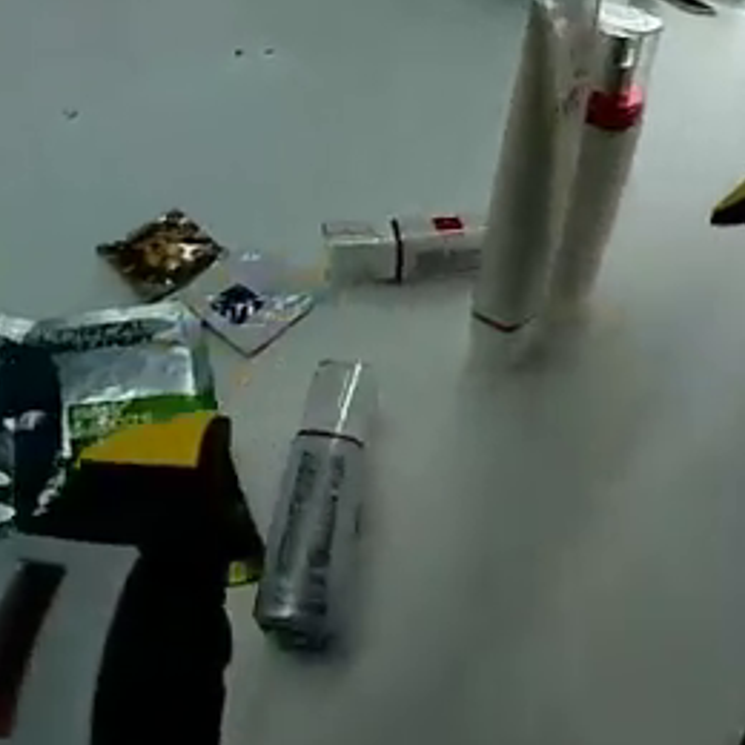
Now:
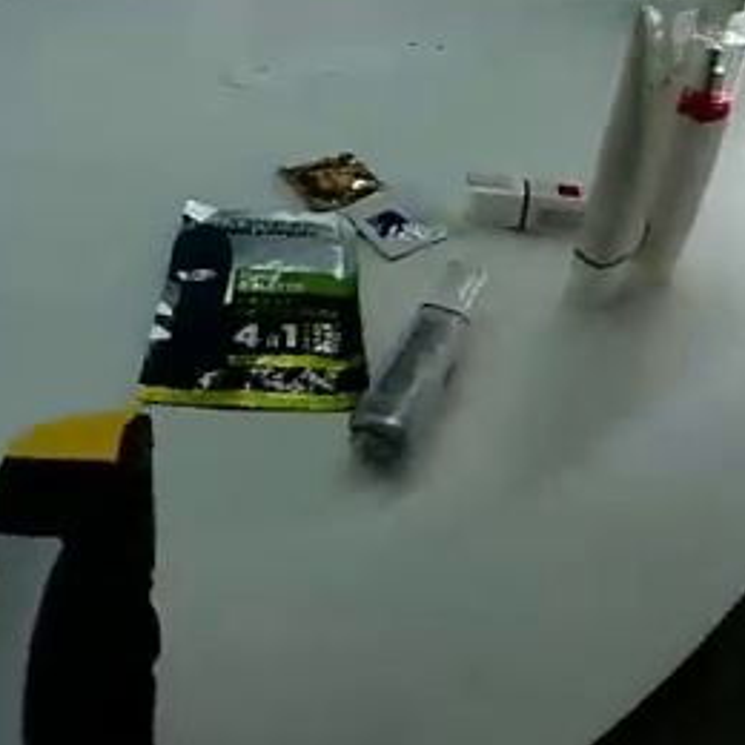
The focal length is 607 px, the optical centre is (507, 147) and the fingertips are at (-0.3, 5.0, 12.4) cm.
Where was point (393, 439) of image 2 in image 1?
[309, 632]
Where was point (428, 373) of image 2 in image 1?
[329, 533]
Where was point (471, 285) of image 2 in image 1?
[351, 389]
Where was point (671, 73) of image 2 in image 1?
[577, 78]
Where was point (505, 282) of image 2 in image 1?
[391, 365]
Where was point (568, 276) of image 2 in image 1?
[467, 344]
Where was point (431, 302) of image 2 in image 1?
[310, 427]
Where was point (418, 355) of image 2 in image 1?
[312, 510]
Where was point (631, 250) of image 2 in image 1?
[543, 303]
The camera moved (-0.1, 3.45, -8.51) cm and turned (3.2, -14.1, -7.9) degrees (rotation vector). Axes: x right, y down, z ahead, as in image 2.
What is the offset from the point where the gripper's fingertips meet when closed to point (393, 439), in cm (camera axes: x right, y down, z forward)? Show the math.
Same point in image 1: (309, 632)
Lens distortion: too large to triangulate
Estimated depth ≈ 22.9 cm
Right of the camera ≈ -4.7 cm
Down from the camera ≈ 12.2 cm
Offset = (right, down, depth) - fingertips = (-4.7, 12.2, 22.9) - (-0.3, 5.0, 12.4) = (-4.4, 7.2, 10.5) cm
Would the fingertips close on that exact spot? no
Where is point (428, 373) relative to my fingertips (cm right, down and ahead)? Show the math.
Same point in image 1: (329, 533)
Lens distortion: too large to triangulate
Estimated depth ≈ 26.1 cm
Right of the camera ≈ -3.6 cm
Down from the camera ≈ 10.3 cm
Offset = (right, down, depth) - fingertips = (-3.6, 10.3, 26.1) - (-0.3, 5.0, 12.4) = (-3.3, 5.3, 13.7) cm
Would the fingertips close on that exact spot? no
